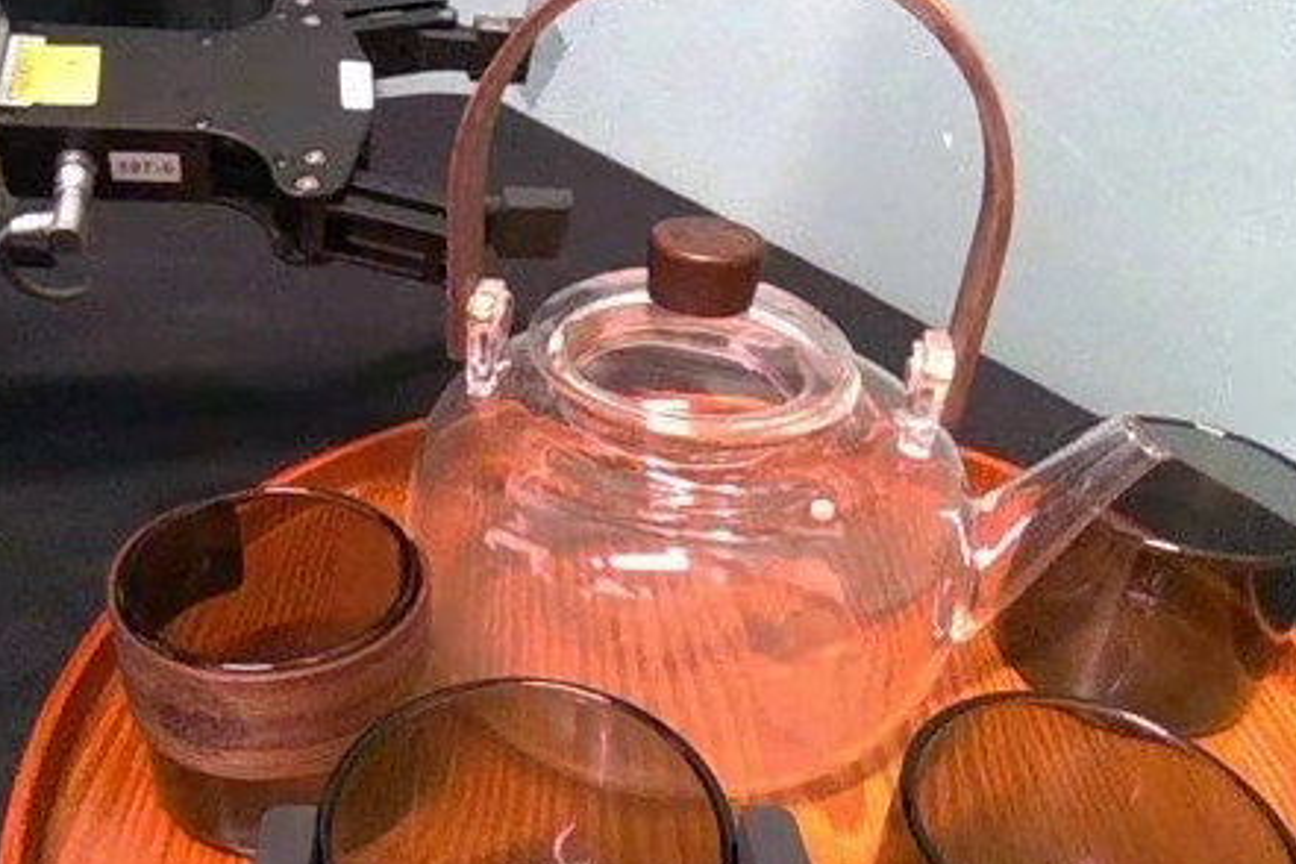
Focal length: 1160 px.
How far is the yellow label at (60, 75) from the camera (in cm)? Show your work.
True span ≈ 2.5 cm
Endpoints: (7, 69), (101, 80)
Apparent span = √((101 - 7)² + (80 - 69)²) = 95 px
Distance from the camera = focal length · true span / apparent span = 1160 · 2.5 / 95 = 30.5 cm
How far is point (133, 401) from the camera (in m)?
0.460
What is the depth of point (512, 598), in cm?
26.8
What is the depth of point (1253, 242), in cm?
39.9
